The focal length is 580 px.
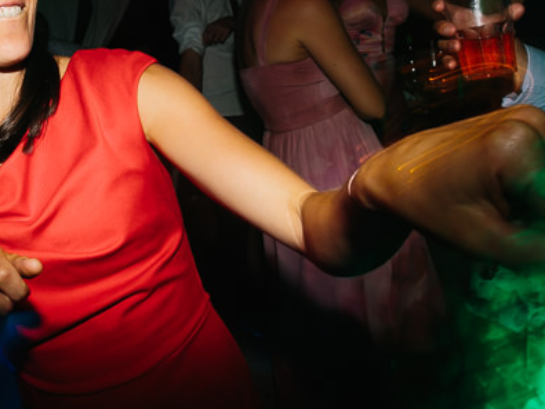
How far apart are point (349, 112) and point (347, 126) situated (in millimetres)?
73

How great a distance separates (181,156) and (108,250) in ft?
0.93

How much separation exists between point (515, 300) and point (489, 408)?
0.53 meters

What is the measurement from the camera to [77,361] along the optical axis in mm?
1388

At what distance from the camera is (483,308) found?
260 centimetres

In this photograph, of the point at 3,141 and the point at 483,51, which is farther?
the point at 483,51

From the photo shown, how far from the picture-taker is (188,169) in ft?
4.54

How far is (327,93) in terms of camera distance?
304cm

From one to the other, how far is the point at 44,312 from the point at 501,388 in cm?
185

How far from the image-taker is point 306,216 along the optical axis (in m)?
1.18

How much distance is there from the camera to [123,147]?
1.38 m

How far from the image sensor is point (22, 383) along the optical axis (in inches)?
58.4

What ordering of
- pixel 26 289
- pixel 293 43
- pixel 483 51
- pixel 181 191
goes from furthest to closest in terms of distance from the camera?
pixel 181 191
pixel 293 43
pixel 483 51
pixel 26 289

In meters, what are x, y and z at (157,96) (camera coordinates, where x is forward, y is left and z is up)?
(1.40, 0.28, 0.27)

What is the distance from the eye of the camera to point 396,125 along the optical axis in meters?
3.74

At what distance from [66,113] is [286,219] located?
62cm

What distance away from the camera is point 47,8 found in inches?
264

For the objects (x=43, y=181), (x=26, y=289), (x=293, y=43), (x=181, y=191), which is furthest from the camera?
(x=181, y=191)

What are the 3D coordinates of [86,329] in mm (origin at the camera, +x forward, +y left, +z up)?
(1372, 443, -299)

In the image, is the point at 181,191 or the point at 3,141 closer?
the point at 3,141

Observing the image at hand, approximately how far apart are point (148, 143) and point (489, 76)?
1.06 meters

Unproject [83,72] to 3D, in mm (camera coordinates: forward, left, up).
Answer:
(1452, 494, 344)

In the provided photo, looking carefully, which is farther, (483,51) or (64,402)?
(483,51)
